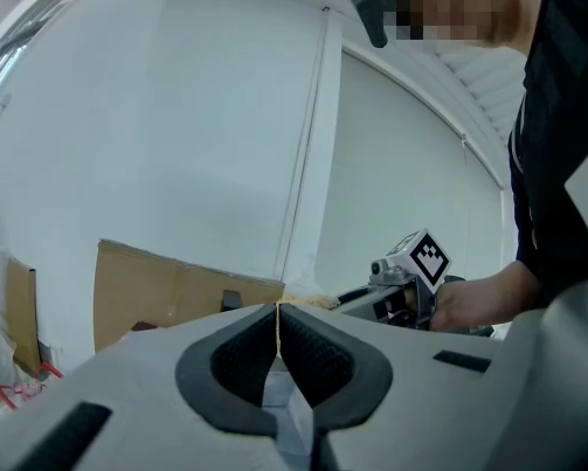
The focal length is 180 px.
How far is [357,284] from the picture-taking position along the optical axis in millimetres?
930

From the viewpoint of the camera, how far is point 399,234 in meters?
1.05

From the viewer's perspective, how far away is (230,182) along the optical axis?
0.53 metres

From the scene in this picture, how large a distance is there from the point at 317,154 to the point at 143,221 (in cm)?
63.7

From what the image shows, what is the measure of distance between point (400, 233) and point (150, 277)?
1278 mm

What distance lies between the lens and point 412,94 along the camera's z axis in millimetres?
1238

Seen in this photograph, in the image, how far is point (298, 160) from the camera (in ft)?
1.98

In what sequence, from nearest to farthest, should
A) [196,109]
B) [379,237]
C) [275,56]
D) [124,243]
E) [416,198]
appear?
1. [124,243]
2. [196,109]
3. [275,56]
4. [379,237]
5. [416,198]

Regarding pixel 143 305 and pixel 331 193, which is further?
pixel 331 193

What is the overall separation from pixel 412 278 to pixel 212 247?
0.50 meters

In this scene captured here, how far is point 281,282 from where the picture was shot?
0.56m

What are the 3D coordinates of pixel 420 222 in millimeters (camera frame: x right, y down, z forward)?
(911, -76, 1143)

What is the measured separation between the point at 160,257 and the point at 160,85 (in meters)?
0.66

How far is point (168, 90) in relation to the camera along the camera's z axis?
1.433 ft

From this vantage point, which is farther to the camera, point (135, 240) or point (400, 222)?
point (400, 222)

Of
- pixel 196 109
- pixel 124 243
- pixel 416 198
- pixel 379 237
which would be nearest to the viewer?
pixel 124 243

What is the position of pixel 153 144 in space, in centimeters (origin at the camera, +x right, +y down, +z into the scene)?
(-46.6, -30.0, 43.4)

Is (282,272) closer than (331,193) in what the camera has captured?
Yes

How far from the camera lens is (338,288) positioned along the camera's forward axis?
889 millimetres

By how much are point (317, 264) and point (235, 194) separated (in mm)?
521

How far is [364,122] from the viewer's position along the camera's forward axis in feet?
3.21

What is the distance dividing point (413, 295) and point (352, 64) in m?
1.62

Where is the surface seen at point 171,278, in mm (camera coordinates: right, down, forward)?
(-354, 134, 441)
